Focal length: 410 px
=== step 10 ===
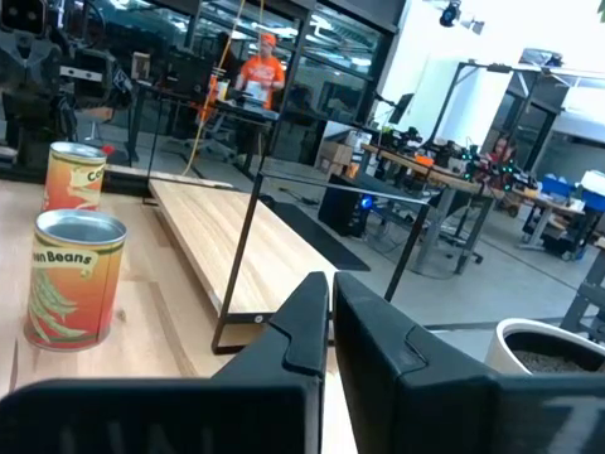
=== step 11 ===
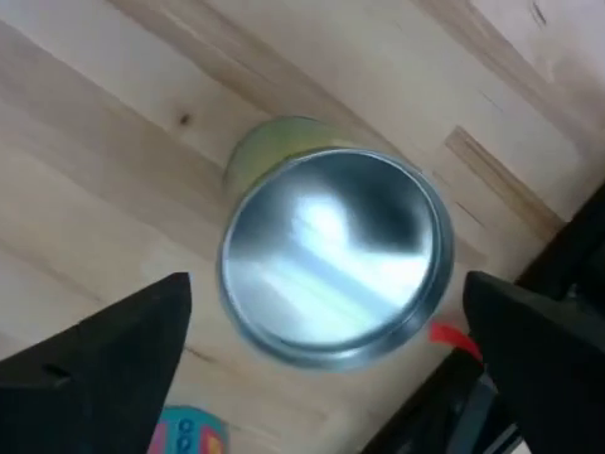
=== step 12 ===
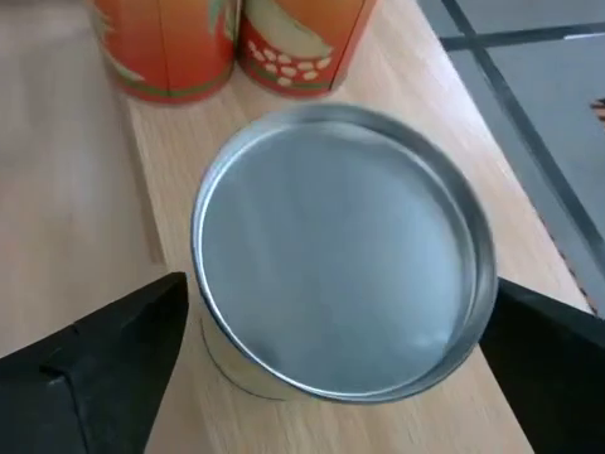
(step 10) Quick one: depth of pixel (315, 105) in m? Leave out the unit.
4.90
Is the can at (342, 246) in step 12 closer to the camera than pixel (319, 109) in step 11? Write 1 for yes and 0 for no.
1
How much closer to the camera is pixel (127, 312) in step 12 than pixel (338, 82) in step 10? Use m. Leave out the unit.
4.85
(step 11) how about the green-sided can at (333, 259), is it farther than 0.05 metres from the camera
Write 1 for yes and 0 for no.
1
